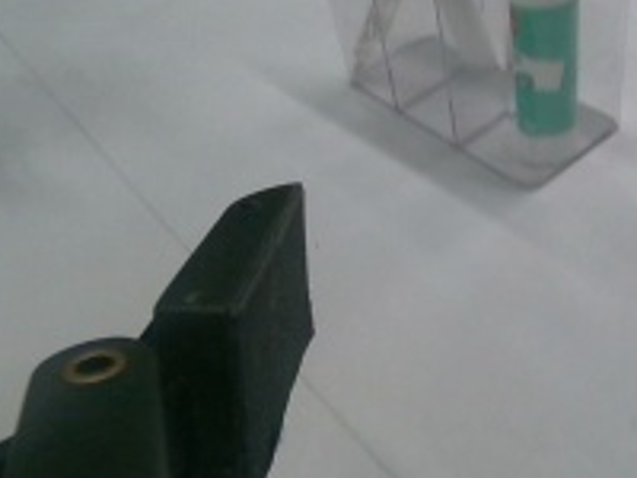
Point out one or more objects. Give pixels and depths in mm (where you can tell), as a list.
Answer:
- glue stick [543, 14]: 210 mm
- light clear organizer [472, 7]

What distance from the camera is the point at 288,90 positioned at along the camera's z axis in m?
0.35

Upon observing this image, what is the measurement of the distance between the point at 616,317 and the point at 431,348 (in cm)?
6.1

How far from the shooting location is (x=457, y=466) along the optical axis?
0.637ft

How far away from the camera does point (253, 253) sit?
0.08m

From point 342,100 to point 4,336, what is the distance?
173mm

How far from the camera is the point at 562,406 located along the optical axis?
0.20 metres

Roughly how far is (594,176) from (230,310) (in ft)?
0.72

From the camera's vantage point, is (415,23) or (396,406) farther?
(415,23)

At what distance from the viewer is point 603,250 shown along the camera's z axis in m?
0.23

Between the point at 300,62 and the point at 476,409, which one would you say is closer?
the point at 476,409

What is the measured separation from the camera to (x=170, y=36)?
0.42m

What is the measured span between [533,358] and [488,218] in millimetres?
65

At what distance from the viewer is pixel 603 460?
0.604ft

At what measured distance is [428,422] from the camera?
0.21 meters

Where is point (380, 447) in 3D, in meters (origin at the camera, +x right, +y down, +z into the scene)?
(0.019, 0.061, 0.205)

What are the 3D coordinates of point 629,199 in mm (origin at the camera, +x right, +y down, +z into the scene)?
(117, -15, 246)

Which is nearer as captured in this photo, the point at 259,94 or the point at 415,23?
the point at 415,23
